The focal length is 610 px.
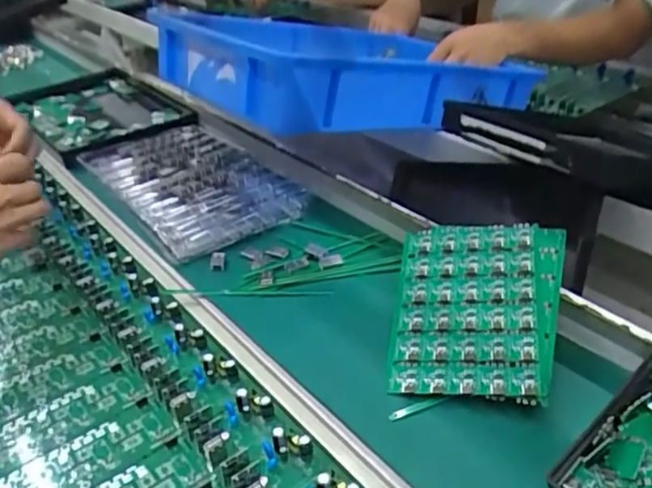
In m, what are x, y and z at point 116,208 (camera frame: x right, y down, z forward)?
(-0.275, -0.047, 0.805)

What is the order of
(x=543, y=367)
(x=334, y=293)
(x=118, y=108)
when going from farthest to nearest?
(x=118, y=108)
(x=334, y=293)
(x=543, y=367)

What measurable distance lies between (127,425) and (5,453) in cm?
8.9

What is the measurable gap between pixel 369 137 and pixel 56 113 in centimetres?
71.8

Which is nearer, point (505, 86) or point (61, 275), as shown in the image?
point (61, 275)

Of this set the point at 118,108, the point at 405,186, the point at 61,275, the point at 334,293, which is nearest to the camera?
the point at 334,293

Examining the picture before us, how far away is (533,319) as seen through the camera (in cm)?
46.9

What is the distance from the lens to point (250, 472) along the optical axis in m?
0.407

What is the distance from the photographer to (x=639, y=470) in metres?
0.355

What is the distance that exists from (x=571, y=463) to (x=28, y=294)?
544 millimetres

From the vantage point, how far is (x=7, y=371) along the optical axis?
0.533 meters

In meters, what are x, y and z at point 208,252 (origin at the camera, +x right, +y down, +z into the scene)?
(-0.127, 0.009, 0.662)

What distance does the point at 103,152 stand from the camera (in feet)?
3.124

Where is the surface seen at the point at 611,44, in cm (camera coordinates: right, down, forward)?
(44.2, -30.8, 94.5)

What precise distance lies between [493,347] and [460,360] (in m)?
0.027

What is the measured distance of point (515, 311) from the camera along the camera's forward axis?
0.480 meters

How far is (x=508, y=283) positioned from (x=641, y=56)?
2.311 feet

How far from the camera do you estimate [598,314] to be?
1.505 ft

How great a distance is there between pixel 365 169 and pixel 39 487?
599 millimetres

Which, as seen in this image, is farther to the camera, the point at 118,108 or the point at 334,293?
the point at 118,108

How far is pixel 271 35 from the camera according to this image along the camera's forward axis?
1186 mm

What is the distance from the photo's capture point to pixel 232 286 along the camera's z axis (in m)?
0.615

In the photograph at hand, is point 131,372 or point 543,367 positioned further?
point 131,372
